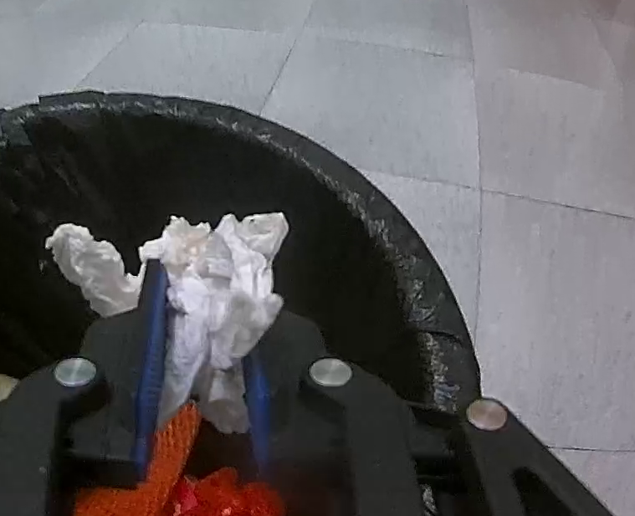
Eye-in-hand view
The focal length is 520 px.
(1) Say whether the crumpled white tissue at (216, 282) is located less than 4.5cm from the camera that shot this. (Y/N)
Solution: N
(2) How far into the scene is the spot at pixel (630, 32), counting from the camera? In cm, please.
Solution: 140.9
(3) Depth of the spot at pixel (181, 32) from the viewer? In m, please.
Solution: 1.279
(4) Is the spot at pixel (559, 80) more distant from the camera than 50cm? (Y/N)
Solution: Y
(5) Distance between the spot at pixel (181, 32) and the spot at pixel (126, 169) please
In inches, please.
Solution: 47.1
